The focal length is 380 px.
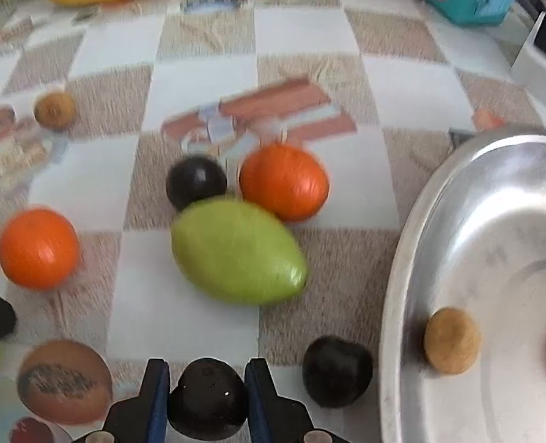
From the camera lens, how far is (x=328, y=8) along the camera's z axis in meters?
0.25

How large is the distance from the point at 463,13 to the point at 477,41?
2.6cm

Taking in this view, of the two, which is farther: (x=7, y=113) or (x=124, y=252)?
(x=7, y=113)

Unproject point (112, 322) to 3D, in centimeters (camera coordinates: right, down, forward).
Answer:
(-7.0, 4.4, 15.0)

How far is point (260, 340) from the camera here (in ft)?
0.48

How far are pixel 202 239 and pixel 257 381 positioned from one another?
53 millimetres

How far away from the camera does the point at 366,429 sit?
130 mm

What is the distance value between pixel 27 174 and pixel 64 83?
0.08 meters

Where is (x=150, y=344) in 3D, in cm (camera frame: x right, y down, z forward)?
(-5.1, 5.2, 14.6)

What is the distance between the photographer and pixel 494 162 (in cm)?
15.8

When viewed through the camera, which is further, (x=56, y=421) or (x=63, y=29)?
(x=63, y=29)

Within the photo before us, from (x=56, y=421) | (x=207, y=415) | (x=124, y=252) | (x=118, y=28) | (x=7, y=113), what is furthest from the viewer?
(x=118, y=28)

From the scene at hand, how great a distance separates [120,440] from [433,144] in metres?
0.20

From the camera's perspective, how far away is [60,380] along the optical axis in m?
0.14

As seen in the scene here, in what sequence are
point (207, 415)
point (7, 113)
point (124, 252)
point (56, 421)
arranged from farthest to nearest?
point (7, 113) → point (124, 252) → point (56, 421) → point (207, 415)

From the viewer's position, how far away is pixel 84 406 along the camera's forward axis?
0.432ft

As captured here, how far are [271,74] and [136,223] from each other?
0.12 metres

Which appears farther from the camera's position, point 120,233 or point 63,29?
point 63,29

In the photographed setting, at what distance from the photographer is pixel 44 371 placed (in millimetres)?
138

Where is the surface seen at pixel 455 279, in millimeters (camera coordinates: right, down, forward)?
(84, 23, 155)

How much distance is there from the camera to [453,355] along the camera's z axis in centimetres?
12.6

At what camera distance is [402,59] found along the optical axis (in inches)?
8.81
